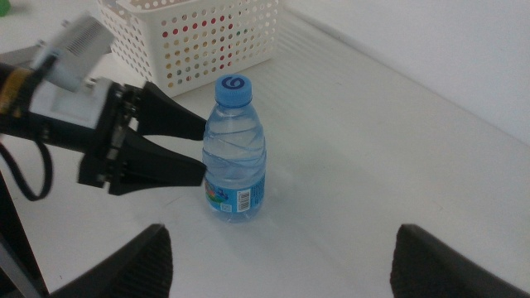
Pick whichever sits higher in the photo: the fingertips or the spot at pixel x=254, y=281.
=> The fingertips
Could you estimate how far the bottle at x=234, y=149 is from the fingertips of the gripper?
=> Around 21.7 centimeters
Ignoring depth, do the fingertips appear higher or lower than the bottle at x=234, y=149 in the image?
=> Lower
